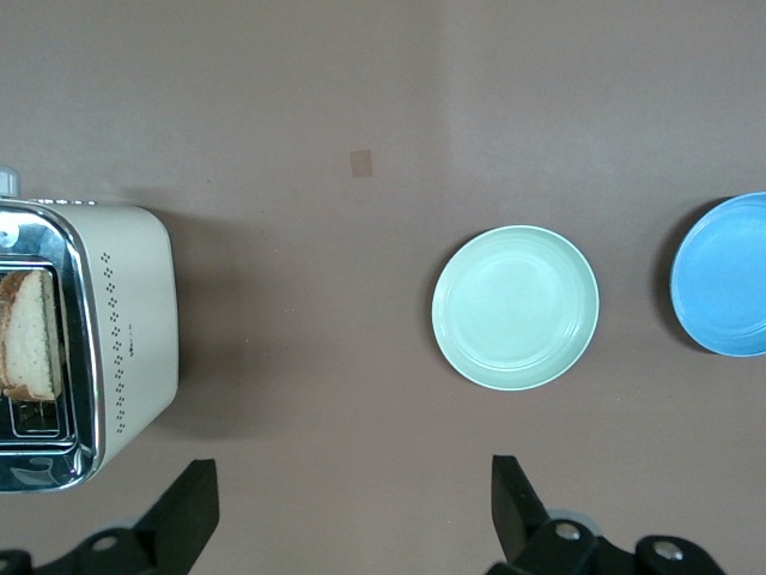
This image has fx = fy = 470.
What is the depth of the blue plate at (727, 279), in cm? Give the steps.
Real size ≈ 17.7 cm
Opposite edges: (717, 205), (717, 353)
Size in the image = 353 - 205 = 148 px
Depth = focal length × real size / size in the image = 470 × 17.7 / 148 = 56.2 cm
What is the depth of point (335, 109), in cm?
52.2
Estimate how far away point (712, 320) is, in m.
0.567
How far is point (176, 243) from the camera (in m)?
0.541
